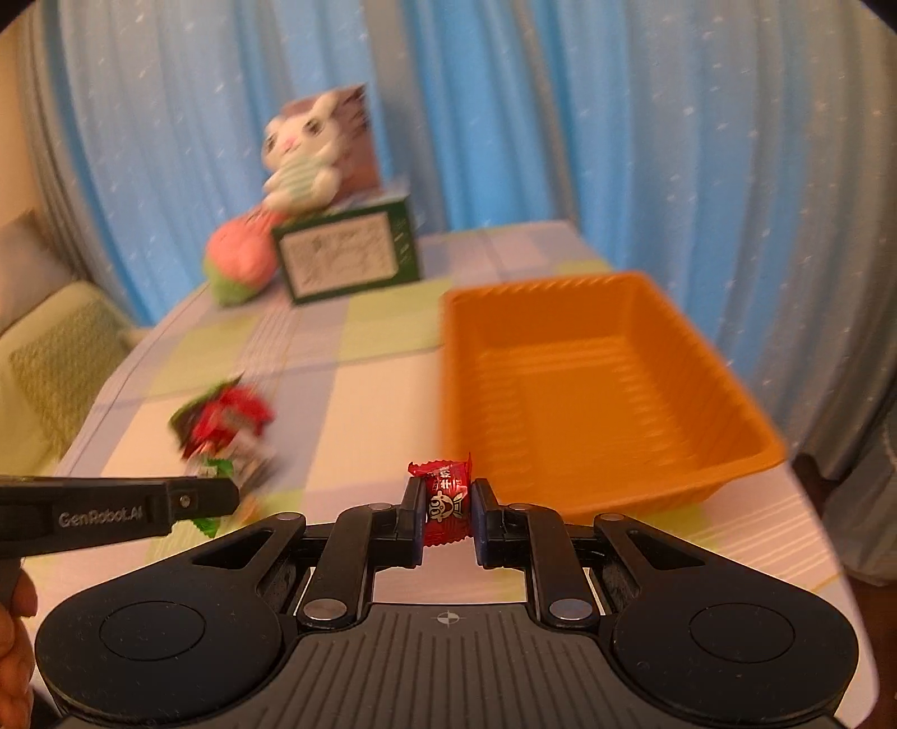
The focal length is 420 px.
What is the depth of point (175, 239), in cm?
105.3
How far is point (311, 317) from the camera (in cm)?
56.9
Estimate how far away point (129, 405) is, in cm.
47.1
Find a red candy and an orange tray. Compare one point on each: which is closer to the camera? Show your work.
Red candy: at (447, 479), depth: about 13.6 cm
Orange tray: at (583, 396), depth: about 36.6 cm
Compare the depths: 13.6 < 36.6
Closer to the camera: red candy
